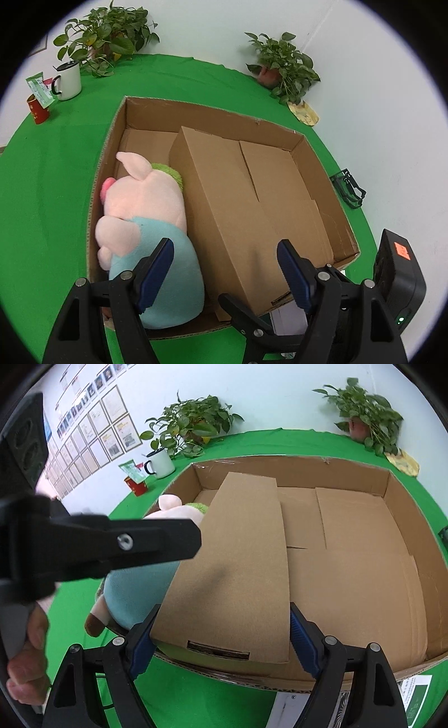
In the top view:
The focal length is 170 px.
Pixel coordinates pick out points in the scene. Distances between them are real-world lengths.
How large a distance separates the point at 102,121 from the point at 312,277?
0.445 metres

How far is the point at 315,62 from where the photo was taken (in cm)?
68.0

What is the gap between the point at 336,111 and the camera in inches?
24.73

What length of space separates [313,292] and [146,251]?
114 mm

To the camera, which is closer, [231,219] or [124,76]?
[231,219]

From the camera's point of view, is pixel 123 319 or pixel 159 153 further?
pixel 159 153

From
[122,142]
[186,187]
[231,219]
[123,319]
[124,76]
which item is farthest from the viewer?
[124,76]

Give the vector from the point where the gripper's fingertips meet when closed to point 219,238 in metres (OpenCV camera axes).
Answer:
(-0.006, 0.008, 0.027)

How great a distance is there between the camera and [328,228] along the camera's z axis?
13.84 inches

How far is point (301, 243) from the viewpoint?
0.309 meters

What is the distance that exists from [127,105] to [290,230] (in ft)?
1.308

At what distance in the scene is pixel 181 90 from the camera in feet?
1.596

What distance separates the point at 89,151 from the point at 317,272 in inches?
14.55

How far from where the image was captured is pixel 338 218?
1.078ft

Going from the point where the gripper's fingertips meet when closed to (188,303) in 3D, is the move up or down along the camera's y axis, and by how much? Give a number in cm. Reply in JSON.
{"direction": "down", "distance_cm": 6.0}

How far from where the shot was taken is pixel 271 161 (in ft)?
1.343

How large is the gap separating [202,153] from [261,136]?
0.235 meters

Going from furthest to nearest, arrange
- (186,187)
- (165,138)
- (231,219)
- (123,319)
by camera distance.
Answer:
1. (165,138)
2. (186,187)
3. (231,219)
4. (123,319)

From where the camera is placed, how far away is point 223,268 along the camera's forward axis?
0.150 m

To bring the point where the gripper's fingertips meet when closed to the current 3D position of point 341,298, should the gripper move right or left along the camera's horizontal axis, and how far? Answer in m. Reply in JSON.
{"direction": "right", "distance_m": 0.053}

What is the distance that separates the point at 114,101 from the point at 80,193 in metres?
0.291

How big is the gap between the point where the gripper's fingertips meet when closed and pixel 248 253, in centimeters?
4.1

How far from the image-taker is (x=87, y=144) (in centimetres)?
24.6

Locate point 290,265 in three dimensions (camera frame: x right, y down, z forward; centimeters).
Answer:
(3.6, 4.0, 8.6)

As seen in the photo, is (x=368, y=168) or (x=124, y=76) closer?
(x=124, y=76)

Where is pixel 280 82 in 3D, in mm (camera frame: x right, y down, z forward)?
(298, -611, 767)

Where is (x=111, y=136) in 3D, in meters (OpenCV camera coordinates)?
(-0.157, -0.077, 0.186)
